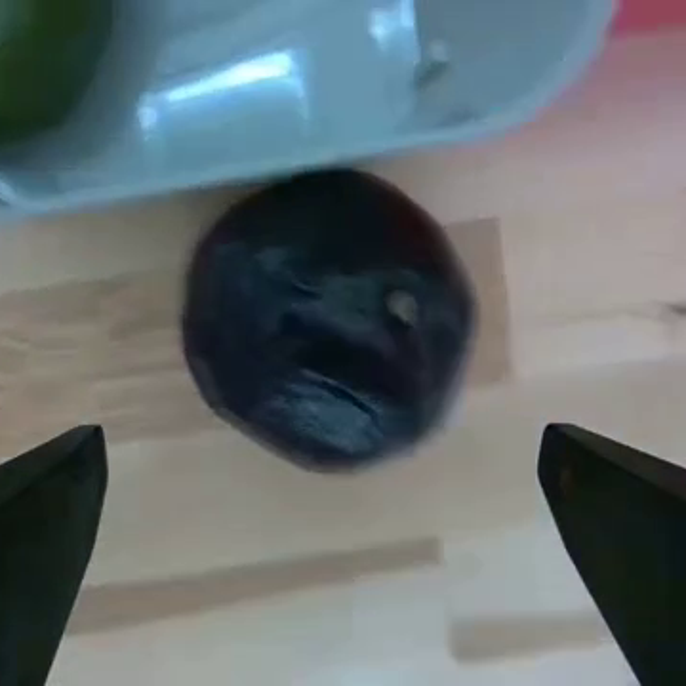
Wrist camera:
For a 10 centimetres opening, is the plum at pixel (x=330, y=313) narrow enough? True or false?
True
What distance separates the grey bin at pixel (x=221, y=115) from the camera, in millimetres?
Around 161 millimetres.
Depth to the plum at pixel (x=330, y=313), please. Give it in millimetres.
Maybe 117 millimetres.
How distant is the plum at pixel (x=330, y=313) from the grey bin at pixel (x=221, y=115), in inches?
My estimate is 2.9 inches.
